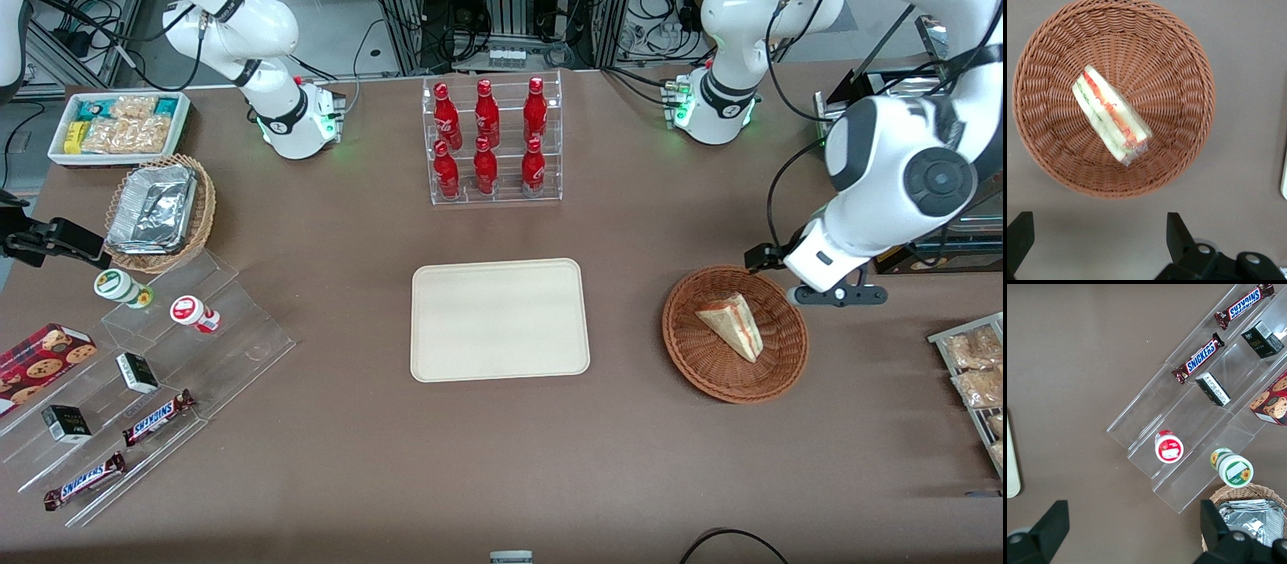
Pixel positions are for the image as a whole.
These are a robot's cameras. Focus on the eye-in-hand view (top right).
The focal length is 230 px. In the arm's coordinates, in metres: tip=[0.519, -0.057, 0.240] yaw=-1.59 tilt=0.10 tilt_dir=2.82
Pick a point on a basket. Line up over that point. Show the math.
Basket: pixel (1056, 44)
Going straight down, the gripper lands at: (1115, 136)
Gap right in the image ~ -0.081 m
Gap up in the image ~ 0.146 m
Image right, in the arm's axes = (cos(yaw), sin(yaw)) = (cos(-1.59), sin(-1.59)) = (-0.019, -1.000)
Image up, in the arm's axes = (-sin(yaw), cos(yaw)) = (1.000, -0.019)
Move = gap right * image right + gap up * image up = -0.081 * (-0.019, -1.000) + 0.146 * (1.000, -0.019) = (0.148, 0.078) m
Goal = tip + move = (0.519, -0.057) + (0.148, 0.078) = (0.667, 0.021) m
Distance to move = sqrt(0.148**2 + 0.078**2) = 0.167 m
Lined up already (within 0.02 m)? 0.167 >= 0.02, so no
